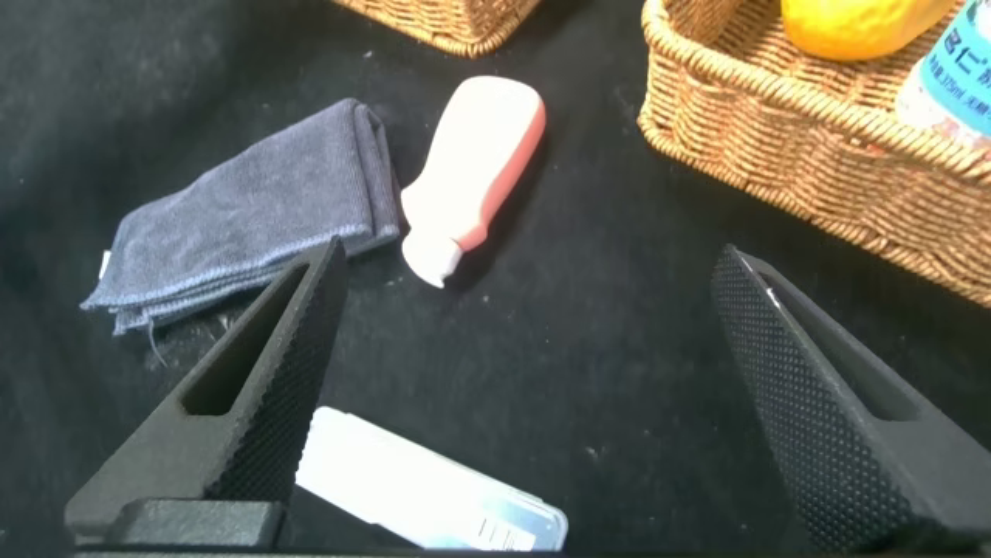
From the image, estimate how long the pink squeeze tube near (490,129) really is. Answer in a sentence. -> It's about 0.115 metres long.
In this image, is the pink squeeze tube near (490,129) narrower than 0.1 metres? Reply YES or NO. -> YES
